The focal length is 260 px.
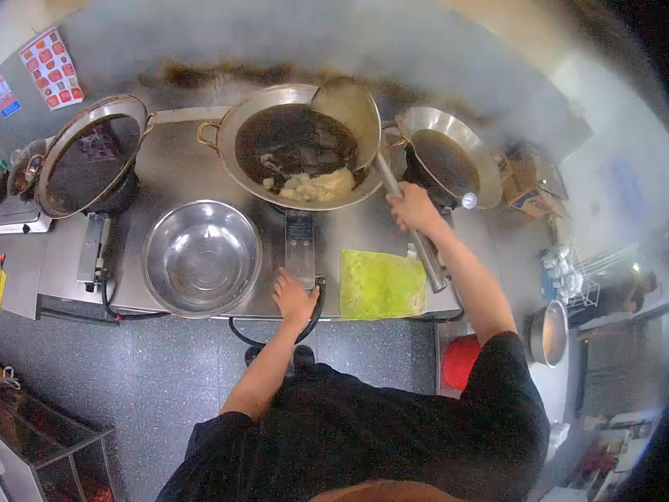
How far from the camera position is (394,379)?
153.2 centimetres

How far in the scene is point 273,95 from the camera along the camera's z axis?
2.244 ft

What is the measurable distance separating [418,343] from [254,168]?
5.200 feet

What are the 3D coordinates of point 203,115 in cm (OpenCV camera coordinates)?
(-47.8, -52.7, 79.1)

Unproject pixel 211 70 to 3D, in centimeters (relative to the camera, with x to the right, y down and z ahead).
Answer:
(-43.8, -70.1, 72.3)

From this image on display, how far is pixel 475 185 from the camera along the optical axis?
2.824 ft

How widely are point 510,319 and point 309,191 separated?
54.0cm

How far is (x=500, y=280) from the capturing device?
108.1cm

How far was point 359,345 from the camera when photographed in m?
1.566

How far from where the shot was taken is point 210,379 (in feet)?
4.095

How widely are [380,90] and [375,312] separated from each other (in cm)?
80.3

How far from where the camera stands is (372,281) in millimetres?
836

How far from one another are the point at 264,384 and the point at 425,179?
79.4 centimetres

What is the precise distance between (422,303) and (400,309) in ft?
0.330

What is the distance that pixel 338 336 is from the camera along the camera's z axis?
5.135 feet

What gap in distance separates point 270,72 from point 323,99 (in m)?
0.224

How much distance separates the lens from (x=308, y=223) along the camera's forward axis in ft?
2.520

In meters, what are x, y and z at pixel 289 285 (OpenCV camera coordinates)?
(-0.117, 0.091, 0.658)
